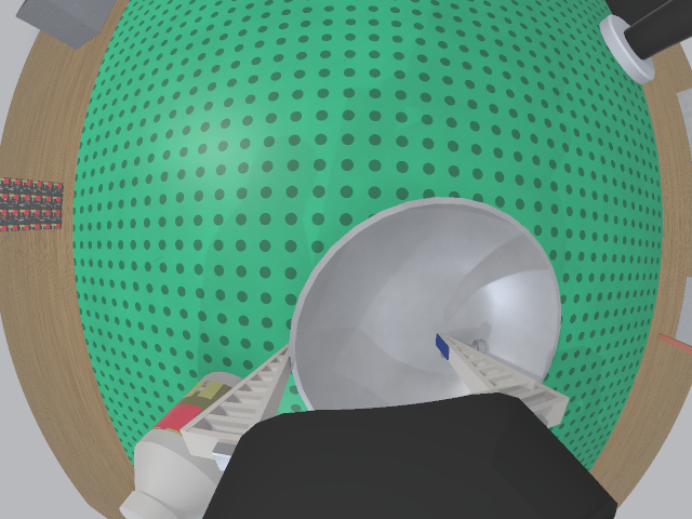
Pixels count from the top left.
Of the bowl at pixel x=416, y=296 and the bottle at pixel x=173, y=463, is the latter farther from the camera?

Nope

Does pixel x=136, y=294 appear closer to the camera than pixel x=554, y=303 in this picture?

Nope

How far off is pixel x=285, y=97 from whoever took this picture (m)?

0.153 m

